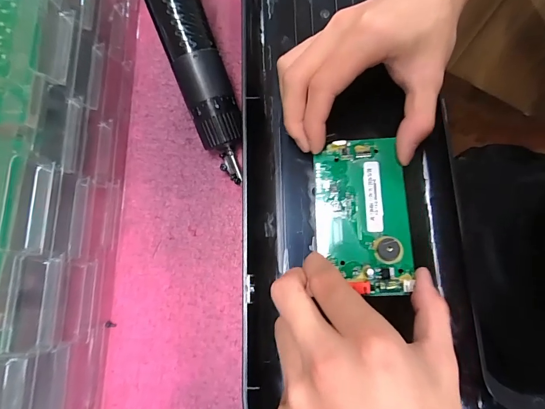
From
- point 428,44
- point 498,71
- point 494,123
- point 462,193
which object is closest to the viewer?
point 428,44

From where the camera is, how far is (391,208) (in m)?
0.228

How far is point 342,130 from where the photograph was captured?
0.283m

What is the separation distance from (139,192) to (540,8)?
48.3cm

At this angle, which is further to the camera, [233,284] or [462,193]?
[462,193]

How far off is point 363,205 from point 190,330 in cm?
14.3

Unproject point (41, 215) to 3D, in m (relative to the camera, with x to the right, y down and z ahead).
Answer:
(-0.127, 0.006, 0.199)

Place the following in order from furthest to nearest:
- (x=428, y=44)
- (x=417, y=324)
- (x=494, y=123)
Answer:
(x=494, y=123) > (x=428, y=44) > (x=417, y=324)

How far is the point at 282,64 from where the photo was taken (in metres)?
0.232

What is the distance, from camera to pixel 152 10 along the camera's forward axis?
0.752 feet

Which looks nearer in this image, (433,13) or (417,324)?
(417,324)

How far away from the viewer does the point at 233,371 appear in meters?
0.229

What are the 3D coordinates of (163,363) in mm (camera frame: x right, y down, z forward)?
(-71, 104, 231)

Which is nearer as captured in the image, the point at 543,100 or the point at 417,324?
the point at 417,324

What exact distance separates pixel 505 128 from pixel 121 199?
686mm

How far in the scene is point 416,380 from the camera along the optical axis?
0.482 feet

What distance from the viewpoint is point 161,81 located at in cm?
28.3

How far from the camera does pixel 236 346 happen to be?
232 millimetres

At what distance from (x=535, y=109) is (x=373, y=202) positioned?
418 millimetres

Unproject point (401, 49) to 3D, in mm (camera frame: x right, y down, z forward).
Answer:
(78, -94, 204)

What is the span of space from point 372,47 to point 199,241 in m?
0.169

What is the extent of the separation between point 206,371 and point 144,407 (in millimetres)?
43

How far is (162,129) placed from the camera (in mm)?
273
